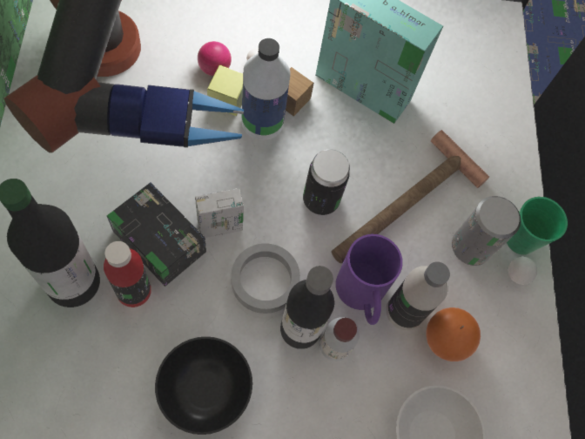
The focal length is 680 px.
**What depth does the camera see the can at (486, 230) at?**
about 93.9 cm

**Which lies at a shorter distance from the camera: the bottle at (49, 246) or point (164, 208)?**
the bottle at (49, 246)

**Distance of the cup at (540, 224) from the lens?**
about 105.2 cm

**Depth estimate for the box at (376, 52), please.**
about 102.2 cm

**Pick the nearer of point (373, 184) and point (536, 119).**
point (373, 184)

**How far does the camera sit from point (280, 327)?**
about 97.3 cm

